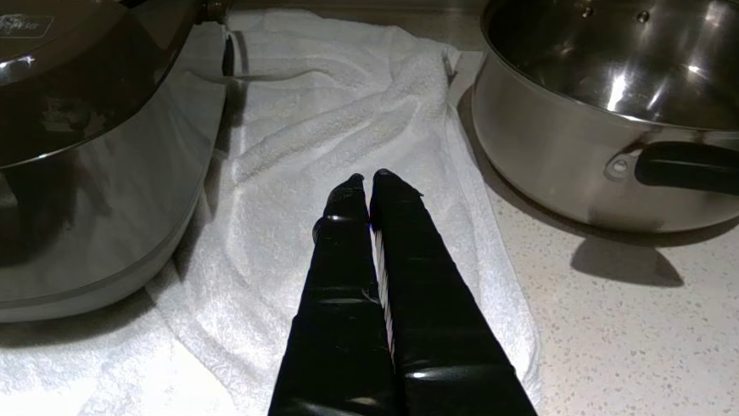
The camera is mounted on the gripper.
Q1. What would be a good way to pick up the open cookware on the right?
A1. Grip its black handle and keep it level

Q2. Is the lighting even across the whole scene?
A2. No, brighter at lower left, dimmer at top

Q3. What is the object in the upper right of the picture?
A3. A shiny metal cooking pot

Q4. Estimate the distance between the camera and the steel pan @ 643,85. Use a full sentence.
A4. The distance between the lens and the steel pan @ 643,85 is 51.4 cm.

